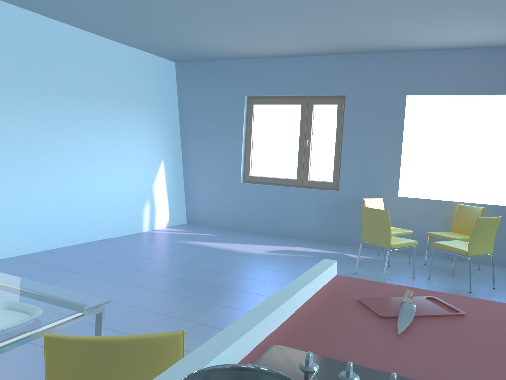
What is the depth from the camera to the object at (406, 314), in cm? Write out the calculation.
Edge pixels: (409, 290), (399, 334)
Physical size across the view: about 12.5 cm
Size in the image = sqrt((409 - 399)^2 + (334 - 290)^2) = 45 px
Focal length: about 440 px
Distance from the camera = focal length * physical size / size in the image = 440 * 12.5 / 45 = 122.2 cm
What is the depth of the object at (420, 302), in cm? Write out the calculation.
Edge pixels: (358, 299), (465, 313)
Physical size across the view: about 31.2 cm
Size in the image = sqrt((465 - 358)^2 + (313 - 299)^2) = 108 px
Distance from the camera = focal length * physical size / size in the image = 440 * 31.2 / 108 = 127.1 cm
